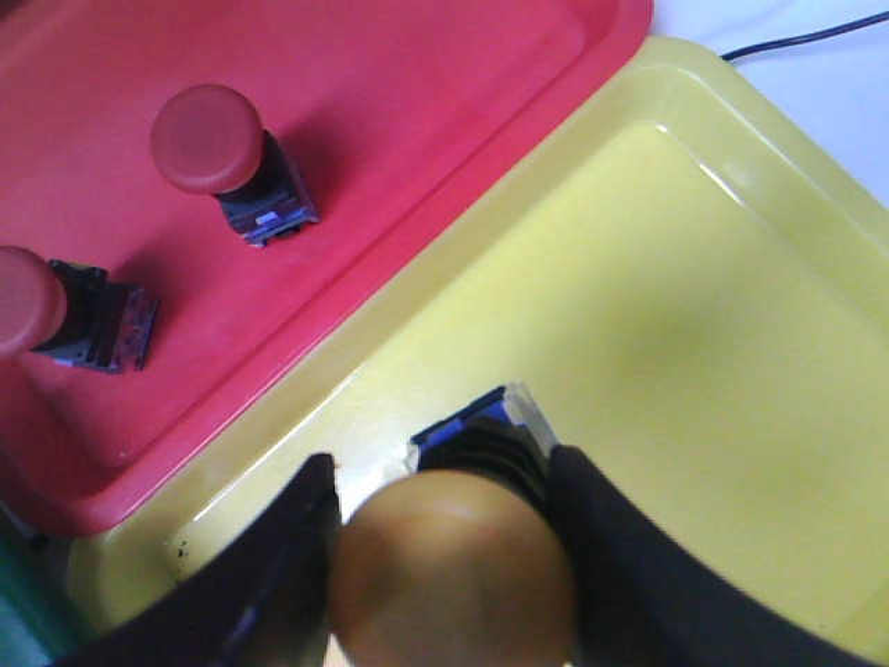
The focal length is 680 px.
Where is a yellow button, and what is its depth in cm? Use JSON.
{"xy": [454, 563], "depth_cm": 9.0}
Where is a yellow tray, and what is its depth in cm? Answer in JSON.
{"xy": [724, 320], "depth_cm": 28.7}
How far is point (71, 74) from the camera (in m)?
0.338
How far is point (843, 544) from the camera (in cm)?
27.0
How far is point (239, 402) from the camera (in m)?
0.268
